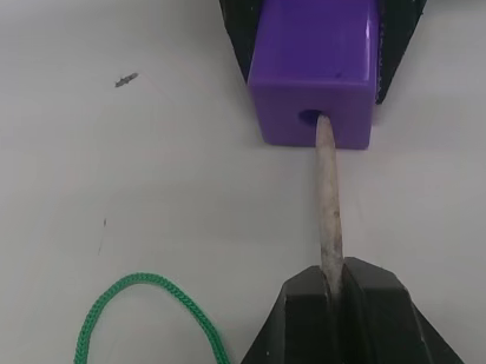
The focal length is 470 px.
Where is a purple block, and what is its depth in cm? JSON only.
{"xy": [314, 57], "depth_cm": 11.0}
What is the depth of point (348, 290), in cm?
8.2
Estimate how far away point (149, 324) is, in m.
0.117
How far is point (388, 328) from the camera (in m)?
0.069
